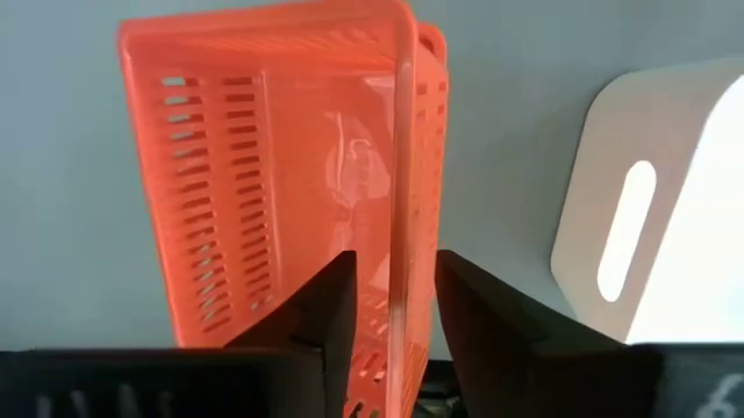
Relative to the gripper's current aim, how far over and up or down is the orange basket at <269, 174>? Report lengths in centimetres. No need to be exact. 6 left, 1 up
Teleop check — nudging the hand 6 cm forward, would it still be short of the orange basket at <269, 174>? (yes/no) yes
